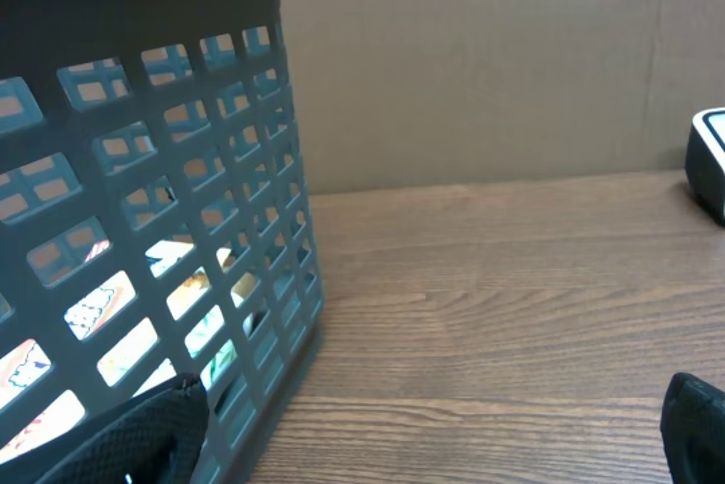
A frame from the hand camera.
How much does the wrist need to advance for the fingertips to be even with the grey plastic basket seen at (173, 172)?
109 millimetres.
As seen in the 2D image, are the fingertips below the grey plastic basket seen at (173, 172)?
Yes.
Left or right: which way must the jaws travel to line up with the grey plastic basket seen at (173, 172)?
Left.
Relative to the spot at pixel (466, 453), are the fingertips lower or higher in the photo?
Higher.
